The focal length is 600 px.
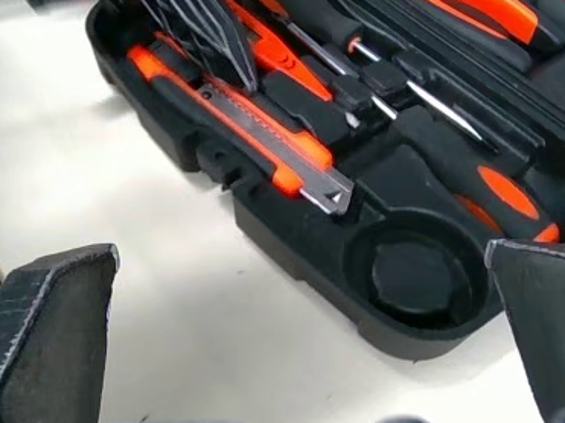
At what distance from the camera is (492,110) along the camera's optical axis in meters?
0.295

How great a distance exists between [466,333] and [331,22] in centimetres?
18.0

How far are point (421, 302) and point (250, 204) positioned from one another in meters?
0.078

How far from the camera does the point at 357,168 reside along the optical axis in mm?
267

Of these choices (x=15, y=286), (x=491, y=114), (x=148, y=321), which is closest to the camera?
(x=15, y=286)

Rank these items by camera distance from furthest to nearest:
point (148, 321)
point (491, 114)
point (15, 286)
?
point (491, 114) > point (148, 321) > point (15, 286)

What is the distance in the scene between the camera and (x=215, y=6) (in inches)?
10.98

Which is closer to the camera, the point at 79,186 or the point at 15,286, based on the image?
the point at 15,286

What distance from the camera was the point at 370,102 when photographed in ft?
0.957

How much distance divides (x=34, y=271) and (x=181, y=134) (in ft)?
0.652

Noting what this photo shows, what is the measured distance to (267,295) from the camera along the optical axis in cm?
24.8

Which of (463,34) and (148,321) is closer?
(148,321)

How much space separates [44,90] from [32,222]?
0.269ft

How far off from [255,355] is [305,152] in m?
0.091

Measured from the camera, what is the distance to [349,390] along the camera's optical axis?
0.745ft

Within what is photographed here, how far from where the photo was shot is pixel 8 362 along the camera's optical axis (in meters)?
0.059

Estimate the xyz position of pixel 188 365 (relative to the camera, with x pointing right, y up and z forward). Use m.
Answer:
(-0.036, -0.059, 0.226)

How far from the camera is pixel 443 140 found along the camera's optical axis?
0.908ft

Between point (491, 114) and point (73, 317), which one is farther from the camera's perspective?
point (491, 114)

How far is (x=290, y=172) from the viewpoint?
0.259m

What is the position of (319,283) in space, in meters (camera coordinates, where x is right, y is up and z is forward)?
(0.015, -0.029, 0.237)

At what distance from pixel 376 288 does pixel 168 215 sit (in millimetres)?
98

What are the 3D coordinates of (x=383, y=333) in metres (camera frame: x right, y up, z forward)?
(0.038, -0.046, 0.225)
